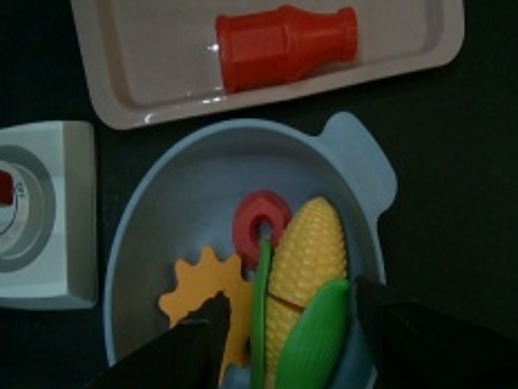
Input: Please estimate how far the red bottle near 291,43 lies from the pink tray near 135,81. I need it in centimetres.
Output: About 9.6 centimetres, straight-line.
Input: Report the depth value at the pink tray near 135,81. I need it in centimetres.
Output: 20.9 centimetres from the camera.
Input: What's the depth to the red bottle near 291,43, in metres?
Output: 0.193 metres, roughly.
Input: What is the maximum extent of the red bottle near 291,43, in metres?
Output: Best guess, 0.079 metres.
